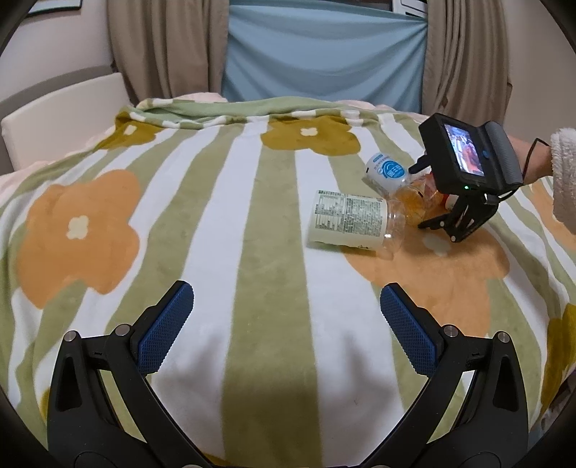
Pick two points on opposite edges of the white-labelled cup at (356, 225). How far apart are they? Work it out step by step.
True size ~ 5.1 cm
Endpoints: (353, 247), (361, 196)
Size in the image = sqrt((361 - 353)**2 + (247 - 196)**2) = 52 px
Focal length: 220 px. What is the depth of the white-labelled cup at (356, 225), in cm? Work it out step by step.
Depth = focal length * true size / size in the image = 220 * 5.1 / 52 = 21.6 cm
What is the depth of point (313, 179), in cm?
33.0
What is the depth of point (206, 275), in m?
0.198
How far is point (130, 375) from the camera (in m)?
0.043
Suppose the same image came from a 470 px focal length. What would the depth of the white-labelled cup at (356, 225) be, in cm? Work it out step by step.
Depth = focal length * true size / size in the image = 470 * 5.1 / 52 = 46.1 cm
